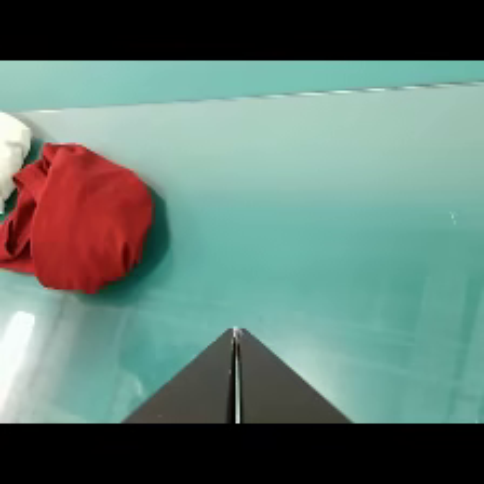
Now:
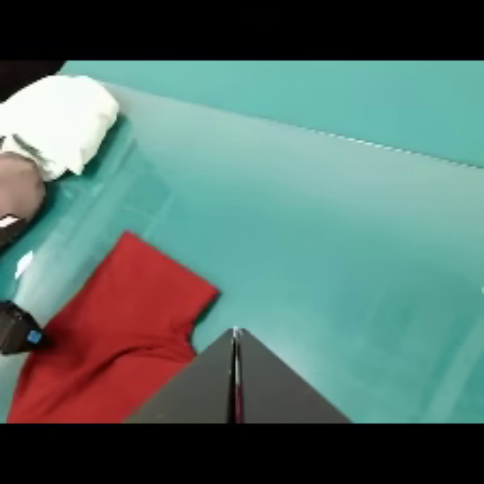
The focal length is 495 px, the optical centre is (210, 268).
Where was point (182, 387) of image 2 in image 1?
on the gripper
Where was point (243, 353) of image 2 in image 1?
on the gripper
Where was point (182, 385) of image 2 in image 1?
on the gripper
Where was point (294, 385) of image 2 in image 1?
on the gripper
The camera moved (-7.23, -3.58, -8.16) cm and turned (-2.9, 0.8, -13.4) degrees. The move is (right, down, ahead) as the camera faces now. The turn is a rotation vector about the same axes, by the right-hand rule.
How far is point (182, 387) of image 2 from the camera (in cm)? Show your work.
In image 1: it moves with the camera, so can't triangulate
Depth: about 12.0 cm
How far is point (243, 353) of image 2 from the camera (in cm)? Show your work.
In image 1: it moves with the camera, so can't triangulate
Depth: about 14.6 cm
